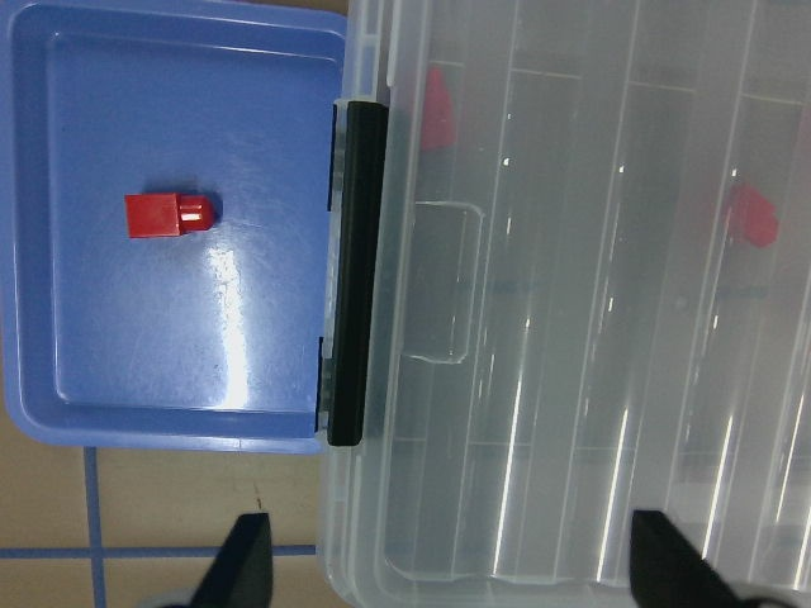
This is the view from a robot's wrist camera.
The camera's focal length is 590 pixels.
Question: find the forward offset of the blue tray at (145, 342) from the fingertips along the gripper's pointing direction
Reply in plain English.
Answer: The remaining forward travel before the fingers are even with the blue tray at (145, 342) is 0.311 meters.

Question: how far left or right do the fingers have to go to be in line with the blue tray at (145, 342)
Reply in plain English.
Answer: The left/right displacement of the blue tray at (145, 342) relative to the tool tip is 0.224 meters left.

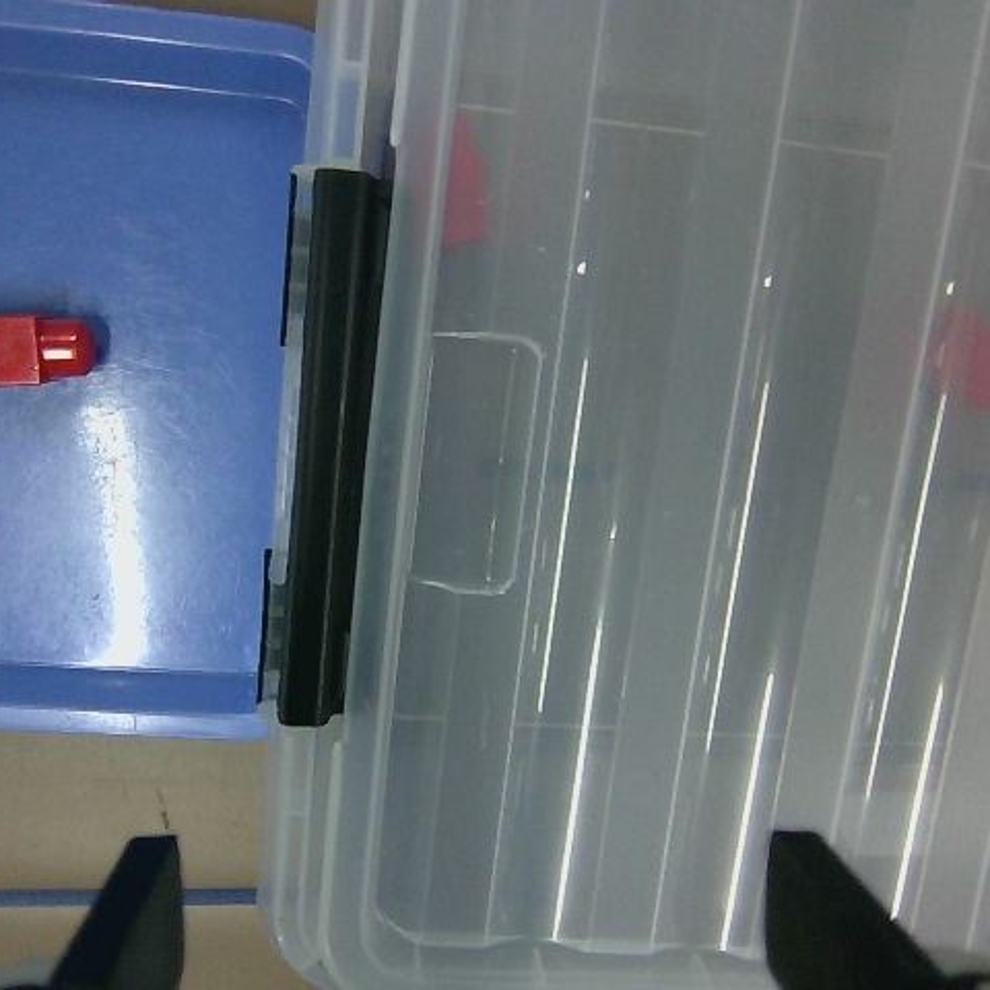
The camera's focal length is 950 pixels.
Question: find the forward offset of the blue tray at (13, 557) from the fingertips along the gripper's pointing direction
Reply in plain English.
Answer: The remaining forward travel before the fingers are even with the blue tray at (13, 557) is 0.313 meters.

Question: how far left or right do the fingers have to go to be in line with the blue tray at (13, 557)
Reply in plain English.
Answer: The left/right displacement of the blue tray at (13, 557) relative to the tool tip is 0.206 meters left.

